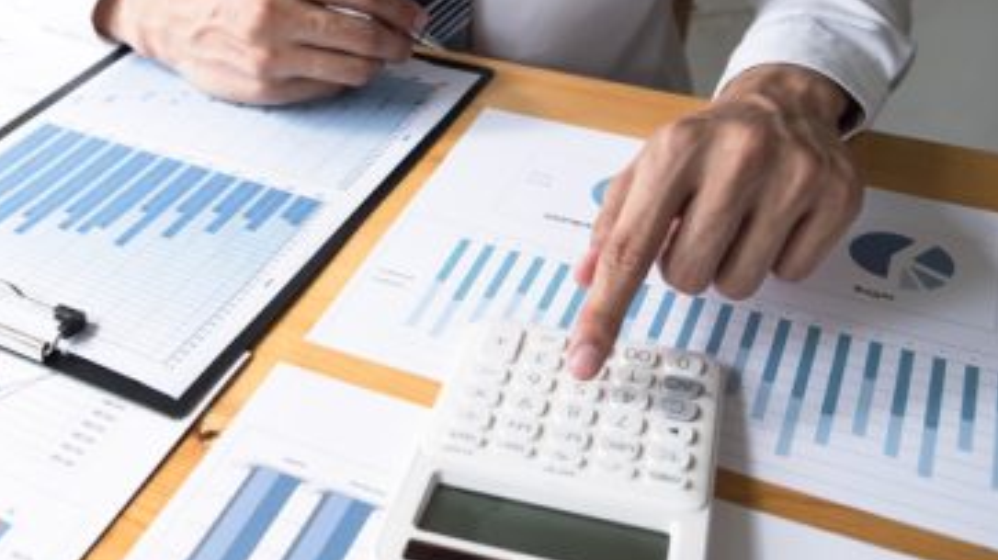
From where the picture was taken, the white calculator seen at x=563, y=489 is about 513 mm away.
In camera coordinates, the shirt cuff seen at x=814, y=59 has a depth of 722 mm.
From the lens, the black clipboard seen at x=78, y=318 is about 602 mm away.
